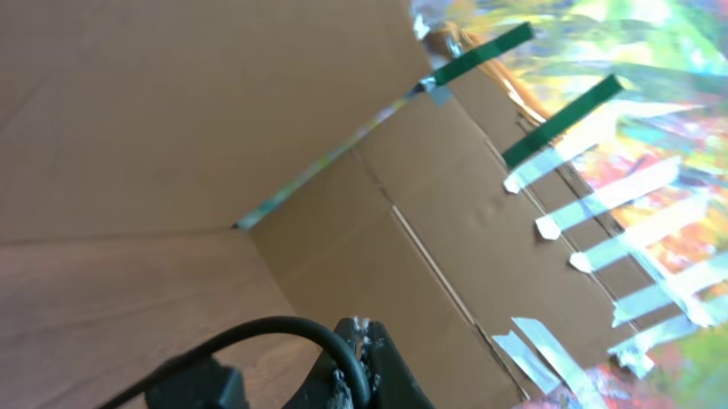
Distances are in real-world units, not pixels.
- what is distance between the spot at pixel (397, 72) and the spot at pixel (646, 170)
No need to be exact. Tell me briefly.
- Approximately 61 centimetres.
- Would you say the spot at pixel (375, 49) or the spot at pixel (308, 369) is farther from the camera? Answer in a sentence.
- That's the spot at pixel (308, 369).
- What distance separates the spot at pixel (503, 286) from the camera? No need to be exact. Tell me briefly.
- Somewhere near 93 centimetres.
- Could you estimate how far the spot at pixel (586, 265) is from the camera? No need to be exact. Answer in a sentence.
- It's about 87 centimetres away.
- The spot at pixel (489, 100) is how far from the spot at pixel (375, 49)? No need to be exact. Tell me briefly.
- ~38 centimetres
